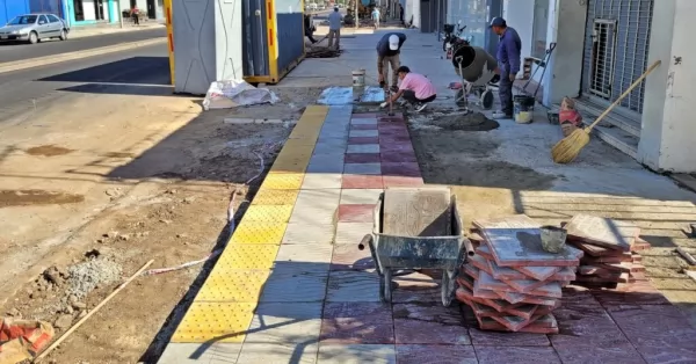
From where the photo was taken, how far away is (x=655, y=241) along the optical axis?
602 centimetres

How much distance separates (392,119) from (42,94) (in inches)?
359

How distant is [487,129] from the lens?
35.4ft

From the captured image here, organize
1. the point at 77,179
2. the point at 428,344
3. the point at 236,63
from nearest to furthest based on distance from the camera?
the point at 428,344 < the point at 77,179 < the point at 236,63

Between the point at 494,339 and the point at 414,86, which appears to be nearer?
the point at 494,339

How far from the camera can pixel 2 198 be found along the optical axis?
7.92m

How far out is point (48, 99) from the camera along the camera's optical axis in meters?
14.9

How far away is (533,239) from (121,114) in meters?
10.7

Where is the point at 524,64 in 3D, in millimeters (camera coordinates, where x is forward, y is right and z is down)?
(15586, 4303, -2864)

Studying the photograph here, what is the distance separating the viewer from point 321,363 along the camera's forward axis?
404cm

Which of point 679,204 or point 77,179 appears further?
point 77,179

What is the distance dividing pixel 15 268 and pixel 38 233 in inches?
36.8

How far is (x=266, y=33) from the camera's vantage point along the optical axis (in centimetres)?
1633

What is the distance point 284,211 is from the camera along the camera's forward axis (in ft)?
22.7

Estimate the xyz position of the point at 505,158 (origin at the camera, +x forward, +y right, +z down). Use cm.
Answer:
(907, 223, -34)

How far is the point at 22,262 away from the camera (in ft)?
19.9

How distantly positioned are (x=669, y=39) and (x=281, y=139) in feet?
19.6

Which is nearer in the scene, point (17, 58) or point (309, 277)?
point (309, 277)

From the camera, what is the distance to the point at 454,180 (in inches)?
319

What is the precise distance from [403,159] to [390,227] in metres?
3.70

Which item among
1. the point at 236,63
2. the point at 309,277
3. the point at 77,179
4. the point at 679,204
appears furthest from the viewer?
the point at 236,63

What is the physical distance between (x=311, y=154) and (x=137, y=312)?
4.76 meters

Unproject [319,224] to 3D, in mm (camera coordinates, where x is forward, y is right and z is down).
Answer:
(6523, -289, 431)
